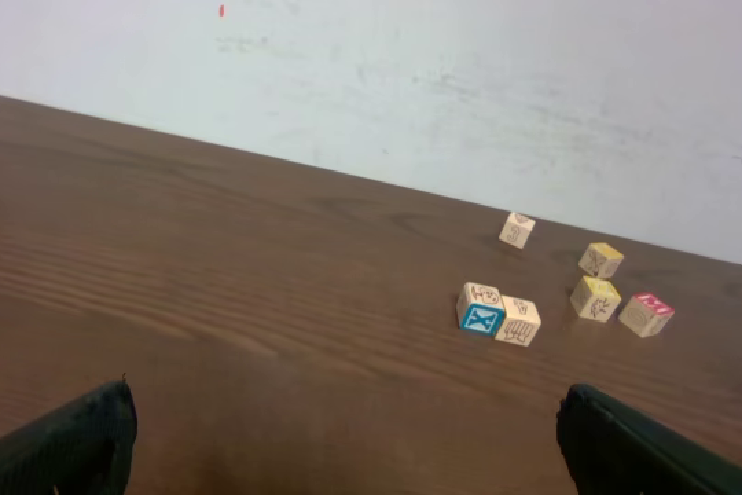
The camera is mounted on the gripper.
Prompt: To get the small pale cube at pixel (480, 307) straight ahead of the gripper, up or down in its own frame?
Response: Down

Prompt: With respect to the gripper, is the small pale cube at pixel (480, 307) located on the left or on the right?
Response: Right

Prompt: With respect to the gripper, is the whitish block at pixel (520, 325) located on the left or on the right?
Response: Right

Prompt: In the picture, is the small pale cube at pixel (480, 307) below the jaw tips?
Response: No

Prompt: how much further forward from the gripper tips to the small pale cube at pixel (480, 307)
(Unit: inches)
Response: Approximately 9.6 inches

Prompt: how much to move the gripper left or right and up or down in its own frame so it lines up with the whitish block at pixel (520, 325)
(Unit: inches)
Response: Right by 5.6 inches; down by 5.9 inches

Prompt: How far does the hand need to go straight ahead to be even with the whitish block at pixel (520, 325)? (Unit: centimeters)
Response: Approximately 23.6 centimeters

